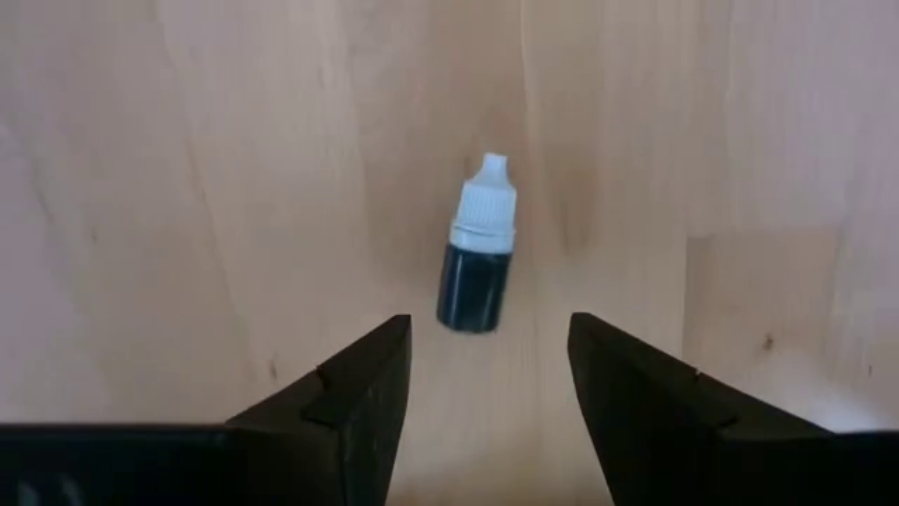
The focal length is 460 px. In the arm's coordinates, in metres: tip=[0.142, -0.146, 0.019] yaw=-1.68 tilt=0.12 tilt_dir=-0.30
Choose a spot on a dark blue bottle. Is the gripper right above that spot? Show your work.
Dark blue bottle: at (478, 259)
Spot straight below the gripper: (489, 315)
Gap right in the image ≈ -0.003 m
Gap up in the image ≈ 0.017 m
Image right, in the arm's axes = (cos(yaw), sin(yaw)) = (cos(-1.68), sin(-1.68)) = (-0.109, -0.994)
Image up, in the arm's axes = (-sin(yaw), cos(yaw)) = (0.994, -0.109)
Move = gap right × image right + gap up × image up = -0.003 × (-0.109, -0.994) + 0.017 × (0.994, -0.109) = (0.017, 0.001) m
Goal = tip + move = (0.142, -0.146) + (0.017, 0.001) = (0.159, -0.145) m
Distance to move = √(0.017² + 0.001²) = 0.017 m
Lined up (within 0.02 m)? 0.017 < 0.02, so yes
